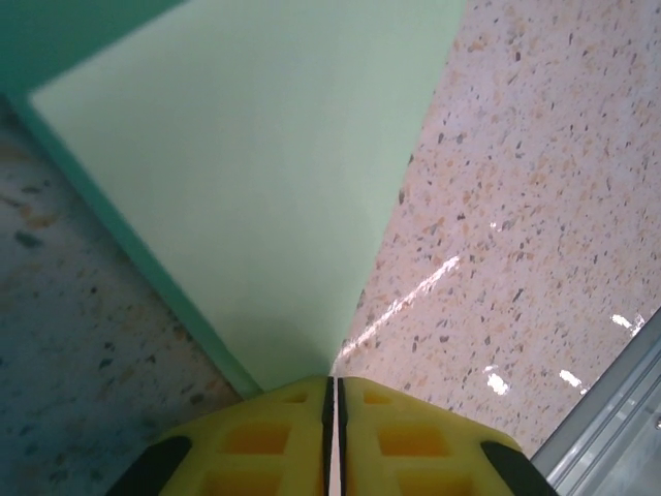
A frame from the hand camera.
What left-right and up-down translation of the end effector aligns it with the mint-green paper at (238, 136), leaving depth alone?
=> 1.6 cm to the left, then 5.9 cm up
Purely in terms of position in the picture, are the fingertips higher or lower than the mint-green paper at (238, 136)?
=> lower
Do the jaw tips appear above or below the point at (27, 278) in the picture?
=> below
